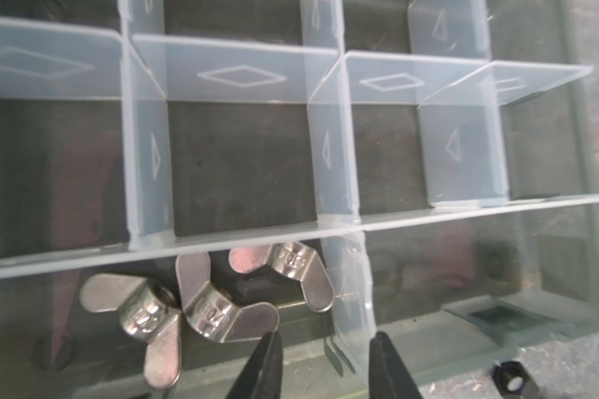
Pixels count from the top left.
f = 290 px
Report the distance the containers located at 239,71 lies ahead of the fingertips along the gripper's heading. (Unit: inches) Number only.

2.5

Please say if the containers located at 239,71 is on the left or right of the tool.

left

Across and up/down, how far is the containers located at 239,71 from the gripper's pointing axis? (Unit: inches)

left by 1.3 and up by 2.9

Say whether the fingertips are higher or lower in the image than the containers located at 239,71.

lower

